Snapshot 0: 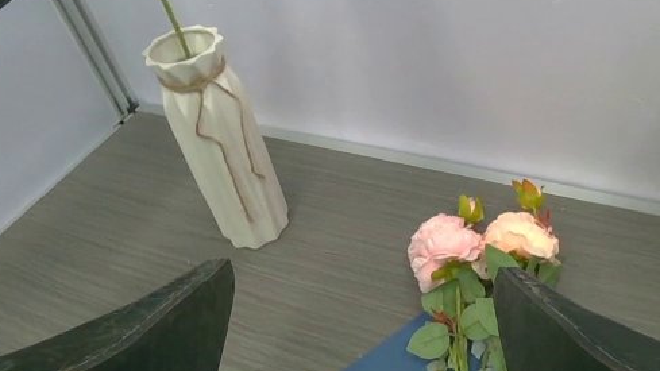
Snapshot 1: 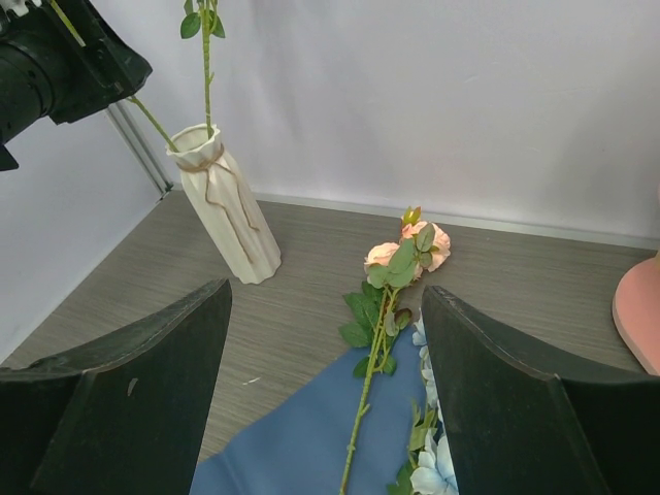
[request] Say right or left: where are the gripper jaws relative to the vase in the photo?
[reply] Right.
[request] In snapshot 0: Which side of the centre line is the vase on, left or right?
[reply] Left.
